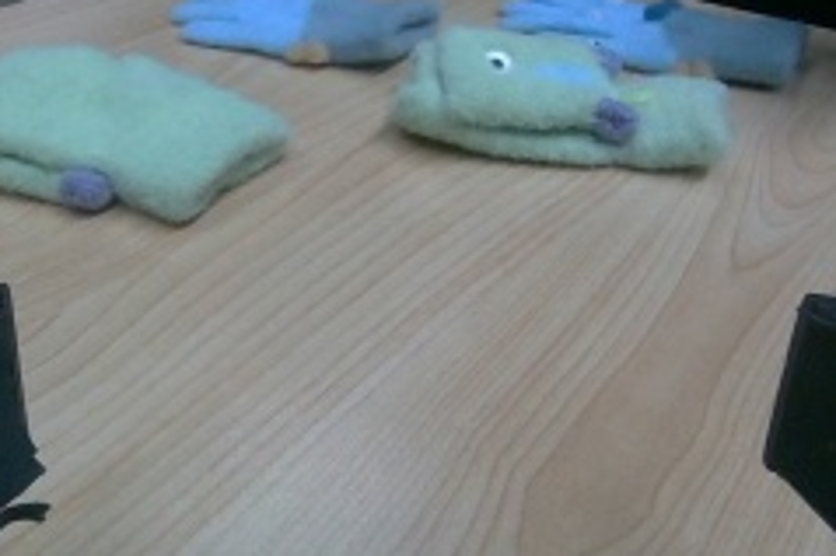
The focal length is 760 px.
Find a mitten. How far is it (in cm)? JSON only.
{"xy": [655, 36], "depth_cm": 33.7}
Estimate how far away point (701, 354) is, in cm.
18.9
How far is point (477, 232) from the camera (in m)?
0.231
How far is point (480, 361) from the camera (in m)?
0.186
